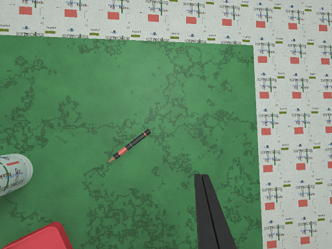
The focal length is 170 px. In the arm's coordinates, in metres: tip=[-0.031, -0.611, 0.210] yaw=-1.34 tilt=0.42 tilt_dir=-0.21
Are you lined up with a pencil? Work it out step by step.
Pencil: pixel (130, 145)
Going straight down, the gripper lands at: (167, 149)
Gap right in the picture ≈ -0.078 m
Gap up in the picture ≈ 0.007 m
Picture right, in the arm's axes = (cos(yaw), sin(yaw)) = (cos(-1.34), sin(-1.34)) = (0.229, -0.973)
Picture up, in the arm's axes = (-sin(yaw), cos(yaw)) = (0.973, 0.229)
Move = gap right × picture right + gap up × picture up = -0.078 × (0.229, -0.973) + 0.007 × (0.973, 0.229) = (-0.011, 0.077) m
New position = tip + move = (-0.031, -0.611) + (-0.011, 0.077) = (-0.042, -0.534) m
Distance to move = √((-0.011)² + 0.077²) = 0.078 m
Lined up (within 0.02 m)? 0.078 ≥ 0.02, so no
